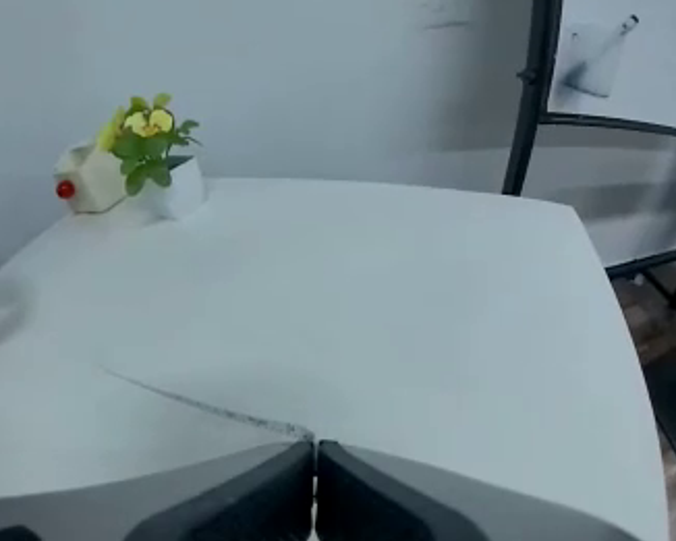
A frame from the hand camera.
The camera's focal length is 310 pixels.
From the camera, how far is pixel [397, 81], in inches?
~25.8 inches

Is distance camera to the tape at [204, 405] smaller than 4.8 inches? Answer yes or no.
No

Estimate how far from the lens pixel [139, 148] is. Report lengths in inches.
~12.2 inches

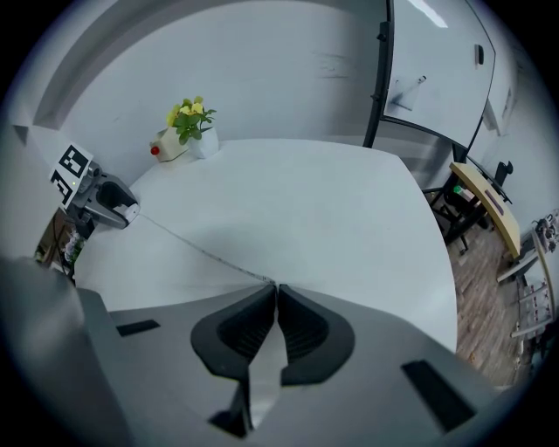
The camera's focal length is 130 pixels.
From the camera, how far is the tape at [196, 246], in inches?
~5.7 inches

Is distance camera to pixel [307, 110] smaller than 50 inches? Answer yes or no.
Yes

Estimate how far from the lens pixel [244, 175] is. Report lengths in inches.
~9.0 inches

